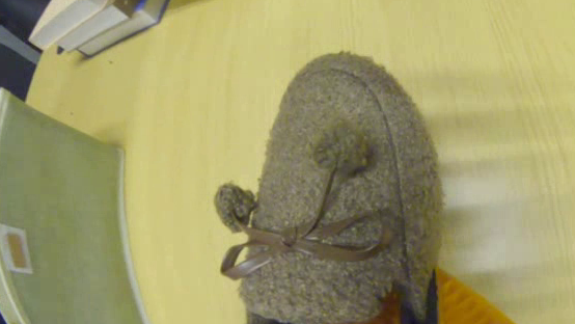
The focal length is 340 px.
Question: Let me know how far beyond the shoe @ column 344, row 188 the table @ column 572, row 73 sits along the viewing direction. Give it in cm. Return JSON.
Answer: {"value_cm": 7.8}

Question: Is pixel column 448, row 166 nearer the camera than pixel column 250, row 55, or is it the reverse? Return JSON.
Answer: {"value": "pixel column 448, row 166"}

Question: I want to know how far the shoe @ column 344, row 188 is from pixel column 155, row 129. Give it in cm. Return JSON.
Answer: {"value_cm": 27.8}

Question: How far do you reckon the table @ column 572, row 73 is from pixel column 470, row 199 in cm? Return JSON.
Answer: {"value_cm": 16.4}

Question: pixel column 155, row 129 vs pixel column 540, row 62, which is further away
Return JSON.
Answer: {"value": "pixel column 155, row 129"}

